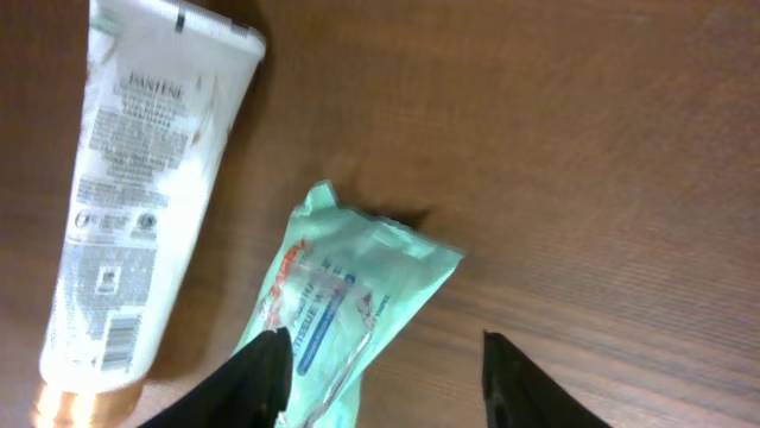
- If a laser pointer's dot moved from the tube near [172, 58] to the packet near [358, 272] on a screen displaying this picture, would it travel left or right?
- right
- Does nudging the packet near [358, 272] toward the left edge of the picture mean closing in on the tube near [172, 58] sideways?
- yes
